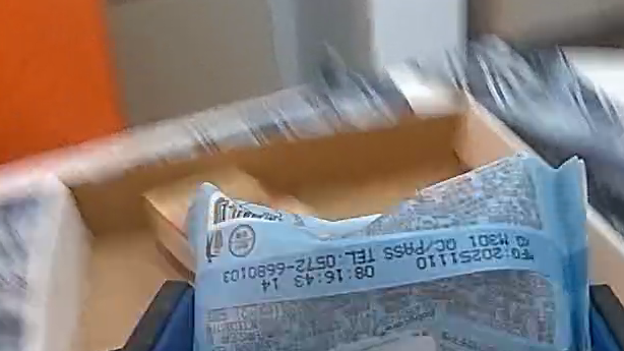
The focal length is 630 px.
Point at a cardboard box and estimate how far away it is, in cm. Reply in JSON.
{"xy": [109, 264], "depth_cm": 30.4}
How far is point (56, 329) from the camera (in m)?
0.23
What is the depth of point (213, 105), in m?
1.13
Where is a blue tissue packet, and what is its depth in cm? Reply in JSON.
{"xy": [464, 286], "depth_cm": 10.1}
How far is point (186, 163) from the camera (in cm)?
32.8
